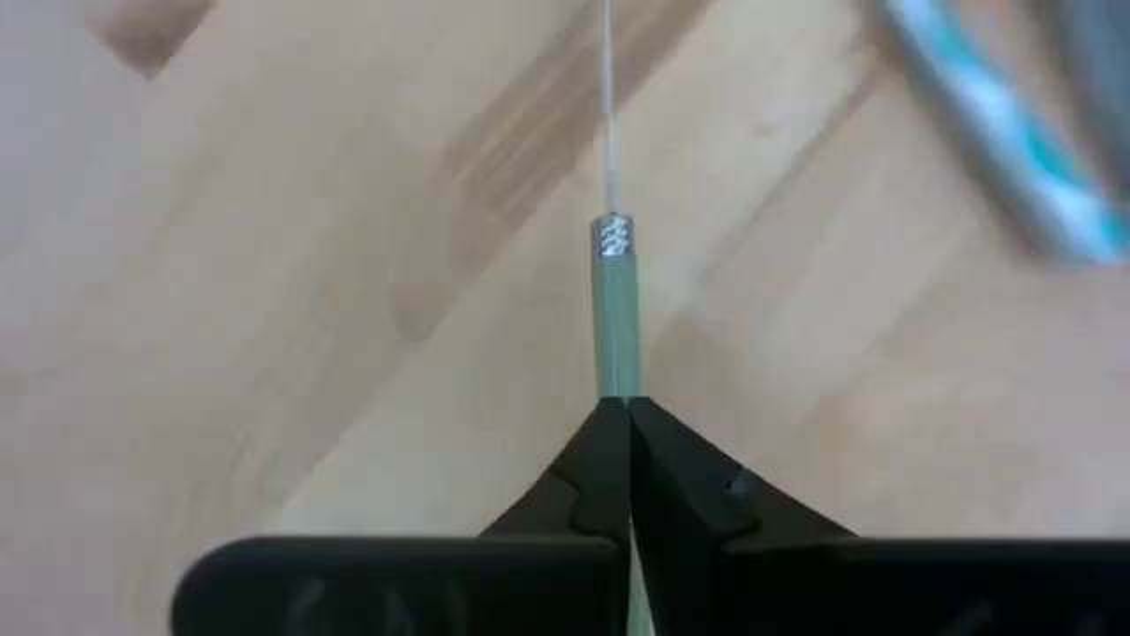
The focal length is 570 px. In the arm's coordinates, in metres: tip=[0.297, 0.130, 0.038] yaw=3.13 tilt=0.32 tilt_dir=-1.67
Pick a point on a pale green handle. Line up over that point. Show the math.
Pale green handle: at (613, 327)
Going straight down, the gripper lands at: (604, 385)
Gap right in the picture: about 0.002 m
Gap up in the picture: about 0.015 m
Picture right, in the arm's axes = (cos(yaw), sin(yaw)) = (cos(3.13), sin(3.13)) = (-1.000, 0.012)
Picture up, in the arm's axes = (-sin(yaw), cos(yaw)) = (-0.012, -1.000)
Move = gap right * picture right + gap up * picture up = 0.002 * (-1.000, 0.012) + 0.015 * (-0.012, -1.000) = (-0.002, -0.015) m
Target = tip + move = (0.297, 0.130) + (-0.002, -0.015) = (0.295, 0.115) m
Length of the move = sqrt((-0.002)^2 + (-0.015)^2) = 0.015 m
Lined up before the move (within 0.02 m)? 0.015 < 0.02, so yes
